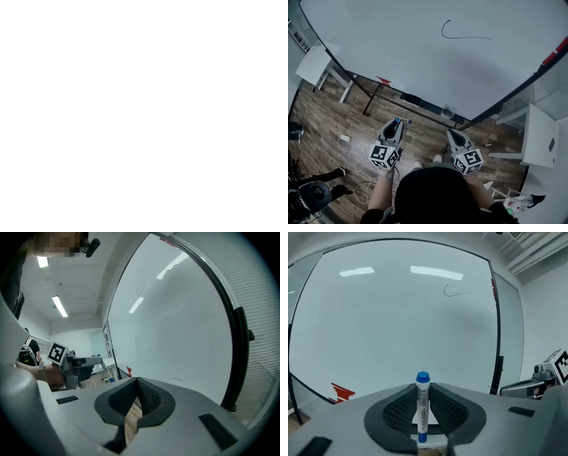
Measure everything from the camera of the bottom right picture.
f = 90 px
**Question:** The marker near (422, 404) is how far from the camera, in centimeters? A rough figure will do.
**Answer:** 11 cm

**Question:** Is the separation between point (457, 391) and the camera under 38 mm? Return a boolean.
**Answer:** false

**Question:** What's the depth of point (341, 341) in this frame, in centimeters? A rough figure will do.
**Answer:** 26 cm

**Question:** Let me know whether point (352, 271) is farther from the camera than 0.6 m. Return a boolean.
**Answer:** false

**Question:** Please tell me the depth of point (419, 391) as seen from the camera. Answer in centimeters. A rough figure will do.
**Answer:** 10 cm

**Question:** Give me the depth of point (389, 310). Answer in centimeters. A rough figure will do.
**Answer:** 30 cm

